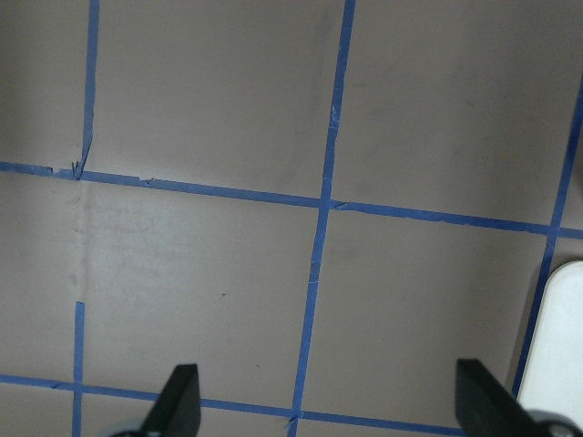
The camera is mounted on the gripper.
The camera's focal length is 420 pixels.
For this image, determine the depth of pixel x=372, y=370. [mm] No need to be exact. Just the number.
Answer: 465
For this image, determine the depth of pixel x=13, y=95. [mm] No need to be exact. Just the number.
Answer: 419
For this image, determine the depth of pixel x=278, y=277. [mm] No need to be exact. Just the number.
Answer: 448
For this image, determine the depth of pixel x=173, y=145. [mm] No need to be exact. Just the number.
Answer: 425
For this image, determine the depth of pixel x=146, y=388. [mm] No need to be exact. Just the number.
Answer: 473
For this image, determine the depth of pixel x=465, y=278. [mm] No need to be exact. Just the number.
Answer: 445
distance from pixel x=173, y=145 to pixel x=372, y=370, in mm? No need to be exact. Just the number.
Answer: 319
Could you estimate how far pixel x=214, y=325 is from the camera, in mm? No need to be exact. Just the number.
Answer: 459
